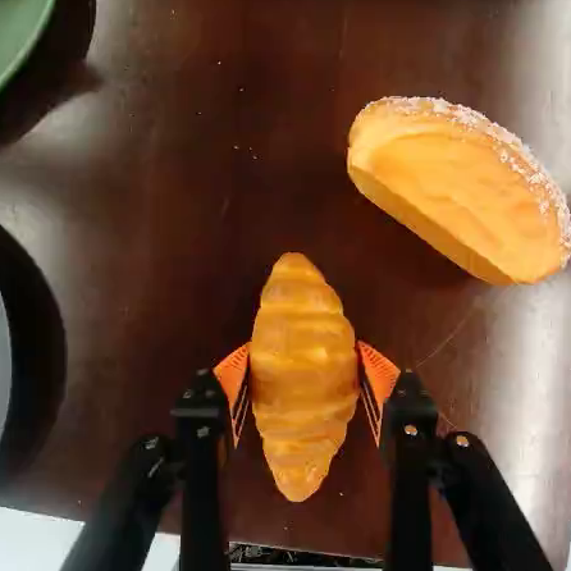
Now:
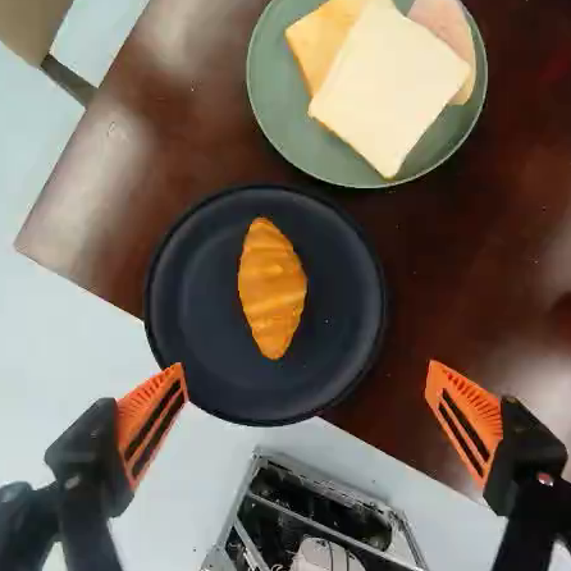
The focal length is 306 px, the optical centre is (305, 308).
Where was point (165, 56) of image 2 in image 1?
out of view
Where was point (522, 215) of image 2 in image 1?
[191, 86]
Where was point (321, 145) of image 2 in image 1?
out of view
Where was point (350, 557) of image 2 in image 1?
out of view
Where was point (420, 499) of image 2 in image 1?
hidden
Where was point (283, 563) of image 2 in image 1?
out of view
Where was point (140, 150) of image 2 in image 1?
out of view
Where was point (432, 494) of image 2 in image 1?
hidden
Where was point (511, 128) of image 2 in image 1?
out of view
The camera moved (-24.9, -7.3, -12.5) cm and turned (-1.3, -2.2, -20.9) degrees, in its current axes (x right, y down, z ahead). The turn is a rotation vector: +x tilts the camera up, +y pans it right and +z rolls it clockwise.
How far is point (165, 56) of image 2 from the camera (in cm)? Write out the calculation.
In image 1: out of view, so can't triangulate
Estimated depth: about 34.6 cm
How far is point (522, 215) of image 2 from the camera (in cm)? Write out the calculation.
In image 1: (191, 86)
Lens distortion: small
Corrected for the turn = (191, 86) rotated by (1.3, 2.2, 20.9) degrees = (290, 53)
Parallax in x = 290 - 522 = -232 px
Pixels from centre = 290 - 305 = -15 px
Depth = (focal length * move right - pixels from centre * move ahead) / parallax = (306 * (-24.9) - (-15) * (-12.5)) / (-232) = (-7619.4 - 187.5) / (-232) = -7806.9 / (-232) = 33.7 cm
